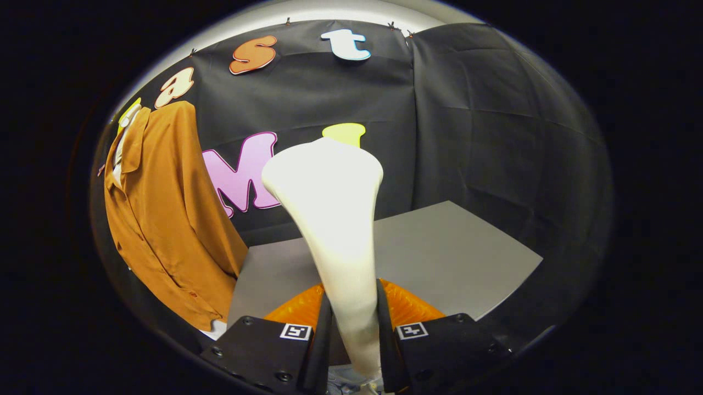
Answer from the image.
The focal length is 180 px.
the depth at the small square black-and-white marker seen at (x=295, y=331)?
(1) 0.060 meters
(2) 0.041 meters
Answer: (1)
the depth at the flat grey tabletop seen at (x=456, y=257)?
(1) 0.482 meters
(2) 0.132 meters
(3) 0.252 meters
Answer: (3)
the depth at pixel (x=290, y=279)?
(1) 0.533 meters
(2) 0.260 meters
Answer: (2)
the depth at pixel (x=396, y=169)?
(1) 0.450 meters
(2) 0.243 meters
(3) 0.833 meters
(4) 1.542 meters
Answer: (3)
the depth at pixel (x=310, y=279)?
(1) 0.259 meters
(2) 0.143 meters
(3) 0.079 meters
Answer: (1)
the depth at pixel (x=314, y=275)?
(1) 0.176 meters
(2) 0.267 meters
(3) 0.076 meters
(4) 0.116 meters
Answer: (2)
